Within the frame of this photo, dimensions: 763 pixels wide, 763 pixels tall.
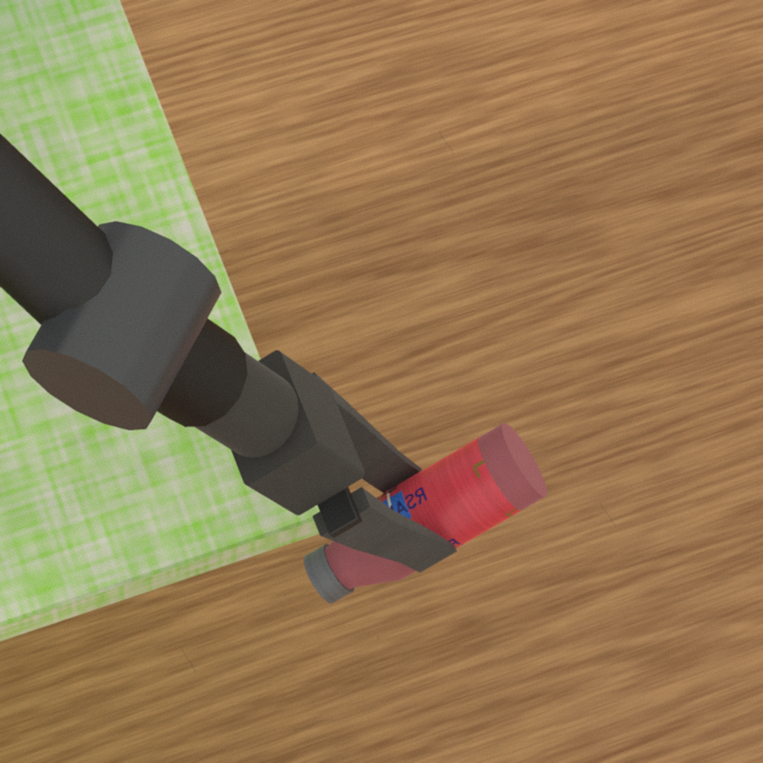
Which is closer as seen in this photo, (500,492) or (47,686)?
(500,492)

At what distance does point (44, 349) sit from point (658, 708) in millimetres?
1199

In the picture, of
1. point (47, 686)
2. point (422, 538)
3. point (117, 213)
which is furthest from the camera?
point (47, 686)

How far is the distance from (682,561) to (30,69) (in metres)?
0.89

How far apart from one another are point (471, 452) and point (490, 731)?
0.85 m

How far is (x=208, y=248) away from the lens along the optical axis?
1.56 meters

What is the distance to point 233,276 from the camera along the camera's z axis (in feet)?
7.67

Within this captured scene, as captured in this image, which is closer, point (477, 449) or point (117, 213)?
point (477, 449)

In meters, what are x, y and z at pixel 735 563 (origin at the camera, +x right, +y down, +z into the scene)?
(0.308, 0.158, 2.261)

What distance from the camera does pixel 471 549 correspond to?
2250 millimetres

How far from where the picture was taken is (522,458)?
1.38 meters

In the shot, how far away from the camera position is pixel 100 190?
1570 mm

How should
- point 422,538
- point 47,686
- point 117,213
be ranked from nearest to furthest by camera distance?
point 422,538 < point 117,213 < point 47,686

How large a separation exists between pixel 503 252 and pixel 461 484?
1.01m

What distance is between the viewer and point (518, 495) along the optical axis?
1.37m

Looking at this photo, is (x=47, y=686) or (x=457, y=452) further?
(x=47, y=686)

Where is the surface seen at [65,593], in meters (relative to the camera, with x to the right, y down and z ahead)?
(-0.179, 0.120, 1.470)

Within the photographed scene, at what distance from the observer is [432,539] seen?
1353 mm

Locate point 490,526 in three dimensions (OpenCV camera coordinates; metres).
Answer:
(0.058, 0.077, 1.384)

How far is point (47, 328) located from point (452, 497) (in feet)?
1.06

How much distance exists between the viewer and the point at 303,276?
7.680 feet

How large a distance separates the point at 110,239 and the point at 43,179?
3.9 centimetres

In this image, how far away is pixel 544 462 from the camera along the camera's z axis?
2286 millimetres
